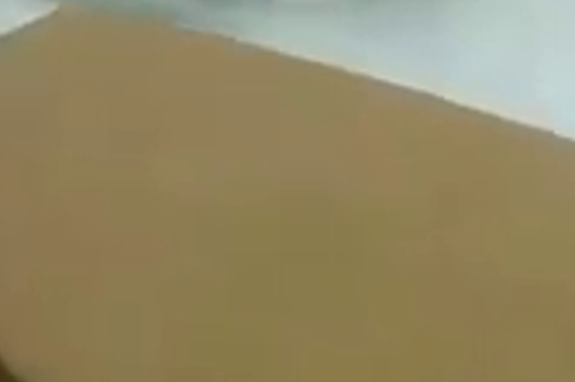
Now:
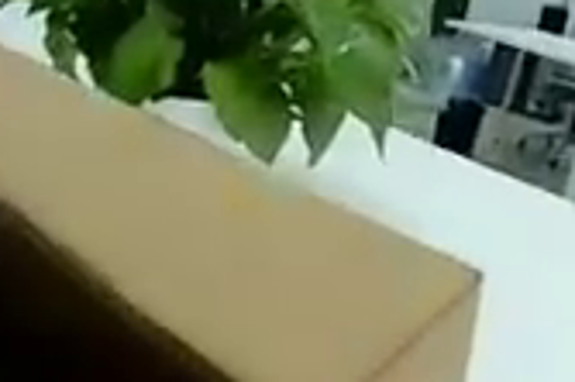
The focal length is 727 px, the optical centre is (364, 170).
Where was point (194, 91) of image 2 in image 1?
out of view
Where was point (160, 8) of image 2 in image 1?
out of view
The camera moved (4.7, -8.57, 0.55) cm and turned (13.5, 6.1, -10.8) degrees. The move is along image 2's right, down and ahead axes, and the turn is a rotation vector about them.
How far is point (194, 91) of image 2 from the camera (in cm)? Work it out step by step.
Match in image 1: out of view, so can't triangulate
Estimated depth: about 56.5 cm
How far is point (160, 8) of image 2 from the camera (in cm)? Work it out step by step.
Match in image 1: out of view, so can't triangulate
Estimated depth: about 52.8 cm
